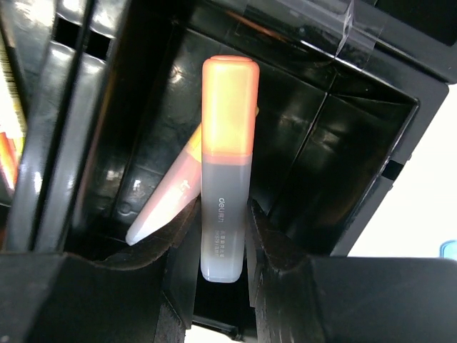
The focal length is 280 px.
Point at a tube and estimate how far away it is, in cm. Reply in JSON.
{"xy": [230, 76], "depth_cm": 11.3}
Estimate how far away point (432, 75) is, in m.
0.10
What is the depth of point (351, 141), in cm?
13.7
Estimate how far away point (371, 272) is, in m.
0.03
